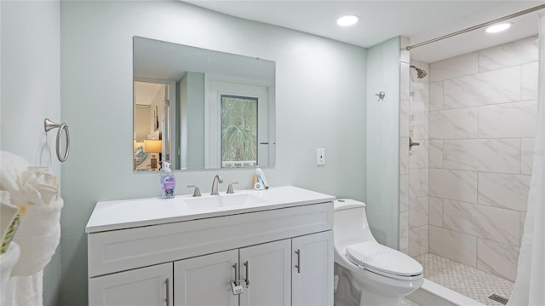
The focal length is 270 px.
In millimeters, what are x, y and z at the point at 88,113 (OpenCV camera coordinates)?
(-998, -212, 1476)

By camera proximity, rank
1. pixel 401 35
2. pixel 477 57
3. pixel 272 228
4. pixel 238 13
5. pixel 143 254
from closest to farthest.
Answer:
1. pixel 143 254
2. pixel 272 228
3. pixel 238 13
4. pixel 401 35
5. pixel 477 57

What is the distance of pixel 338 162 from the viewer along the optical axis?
7.70 feet

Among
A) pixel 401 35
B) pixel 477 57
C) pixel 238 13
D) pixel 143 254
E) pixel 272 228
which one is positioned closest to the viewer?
pixel 143 254

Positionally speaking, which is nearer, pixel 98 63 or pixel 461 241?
pixel 98 63

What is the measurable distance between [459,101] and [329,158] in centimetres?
159

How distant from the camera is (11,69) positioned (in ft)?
2.63

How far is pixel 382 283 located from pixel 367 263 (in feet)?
0.44

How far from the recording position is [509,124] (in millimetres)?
2391

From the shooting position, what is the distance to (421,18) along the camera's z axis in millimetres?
1913

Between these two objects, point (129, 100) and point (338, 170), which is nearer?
point (129, 100)

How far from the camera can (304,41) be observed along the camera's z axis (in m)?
2.16

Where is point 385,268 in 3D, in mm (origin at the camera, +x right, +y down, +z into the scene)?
(686, 704, 1657)

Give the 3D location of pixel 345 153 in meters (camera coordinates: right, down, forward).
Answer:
(0.64, 0.00, 2.38)

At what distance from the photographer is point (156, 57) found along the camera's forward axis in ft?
5.37

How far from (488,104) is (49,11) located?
129 inches

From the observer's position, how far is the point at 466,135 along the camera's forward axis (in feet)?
8.86

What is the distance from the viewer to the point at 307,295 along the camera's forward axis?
1.57 m

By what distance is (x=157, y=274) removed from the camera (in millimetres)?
1169

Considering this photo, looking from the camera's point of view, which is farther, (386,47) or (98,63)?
(386,47)

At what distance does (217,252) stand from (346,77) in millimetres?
1809

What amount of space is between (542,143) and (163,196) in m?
2.24

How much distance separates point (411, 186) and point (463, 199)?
0.48 metres
